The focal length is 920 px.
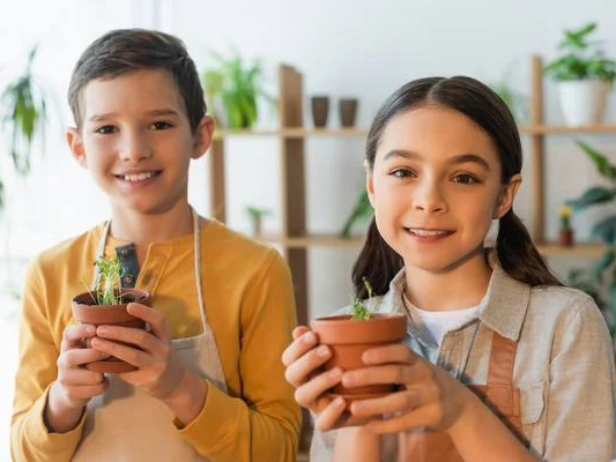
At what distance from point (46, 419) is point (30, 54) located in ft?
6.24

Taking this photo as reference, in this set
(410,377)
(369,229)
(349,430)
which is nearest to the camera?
(410,377)

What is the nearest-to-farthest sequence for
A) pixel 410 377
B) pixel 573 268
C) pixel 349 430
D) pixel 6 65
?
pixel 410 377 < pixel 349 430 < pixel 6 65 < pixel 573 268

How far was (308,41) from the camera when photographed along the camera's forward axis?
15.9 feet

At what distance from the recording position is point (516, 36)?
4.50 m

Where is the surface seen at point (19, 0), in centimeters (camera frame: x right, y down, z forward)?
(-111, -89, 355)

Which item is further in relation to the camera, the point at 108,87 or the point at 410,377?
the point at 108,87

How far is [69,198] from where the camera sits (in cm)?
394

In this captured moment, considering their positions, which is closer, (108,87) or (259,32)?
(108,87)

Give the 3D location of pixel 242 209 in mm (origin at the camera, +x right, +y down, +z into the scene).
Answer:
(-357, -116, 4995)

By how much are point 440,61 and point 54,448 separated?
345 cm

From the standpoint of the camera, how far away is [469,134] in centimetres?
147

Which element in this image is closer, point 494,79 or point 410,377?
point 410,377

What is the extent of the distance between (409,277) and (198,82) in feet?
1.95

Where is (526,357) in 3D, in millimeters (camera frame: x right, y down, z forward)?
(350, 203, 1479)

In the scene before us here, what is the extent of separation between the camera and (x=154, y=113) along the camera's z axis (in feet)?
5.57

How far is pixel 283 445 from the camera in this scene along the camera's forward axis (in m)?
1.69

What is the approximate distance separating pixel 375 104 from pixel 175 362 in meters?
3.41

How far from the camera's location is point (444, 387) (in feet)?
4.27

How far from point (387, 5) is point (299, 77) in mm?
591

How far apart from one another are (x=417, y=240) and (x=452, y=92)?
0.25m

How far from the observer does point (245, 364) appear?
172 centimetres

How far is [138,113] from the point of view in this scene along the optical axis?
1.69 metres
